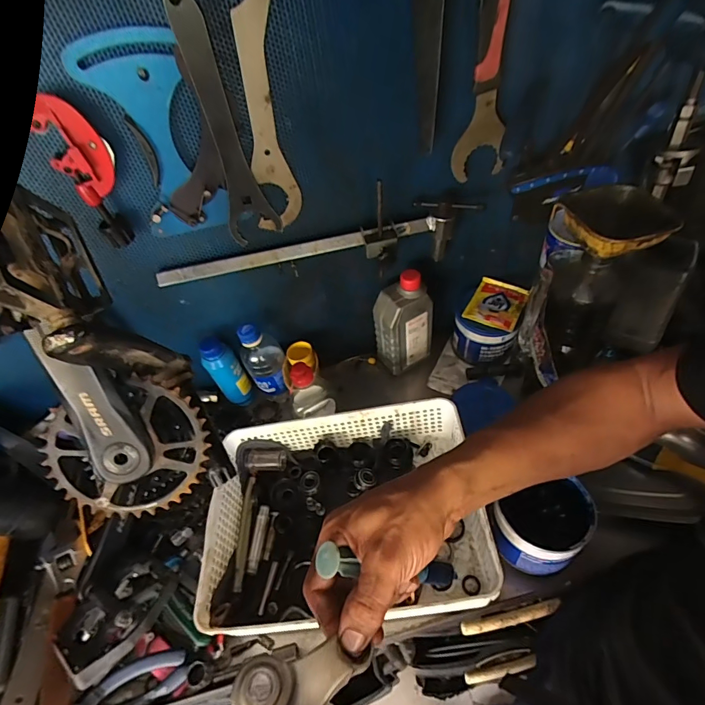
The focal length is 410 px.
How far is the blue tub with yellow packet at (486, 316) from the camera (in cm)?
69.5
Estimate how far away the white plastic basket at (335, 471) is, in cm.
54.0
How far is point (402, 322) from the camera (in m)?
0.632
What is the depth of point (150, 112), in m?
0.426
